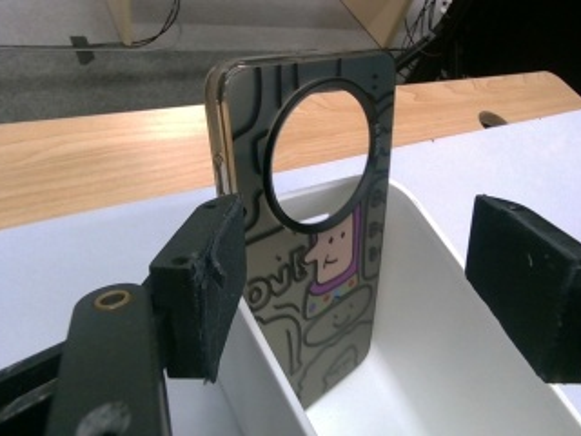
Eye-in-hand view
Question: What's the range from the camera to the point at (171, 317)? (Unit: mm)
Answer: Its depth is about 73 mm.

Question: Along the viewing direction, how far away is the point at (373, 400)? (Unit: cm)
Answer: Its depth is about 21.7 cm.

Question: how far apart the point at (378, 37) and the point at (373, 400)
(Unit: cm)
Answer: Close to 203.3 cm.

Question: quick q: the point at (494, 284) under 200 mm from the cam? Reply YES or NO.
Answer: YES.

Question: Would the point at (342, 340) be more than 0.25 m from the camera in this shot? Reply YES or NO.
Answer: NO.

